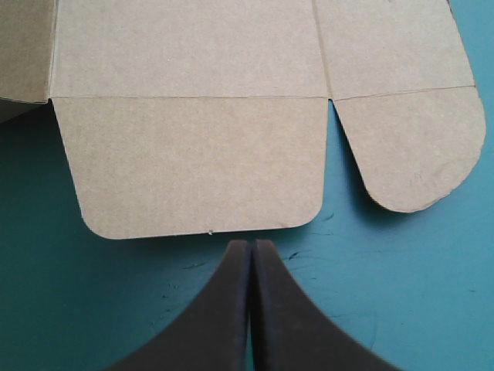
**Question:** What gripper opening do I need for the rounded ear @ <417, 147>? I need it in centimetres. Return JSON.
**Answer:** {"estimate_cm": 8.3}

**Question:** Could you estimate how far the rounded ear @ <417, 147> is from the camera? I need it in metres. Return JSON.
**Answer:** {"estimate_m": 0.251}

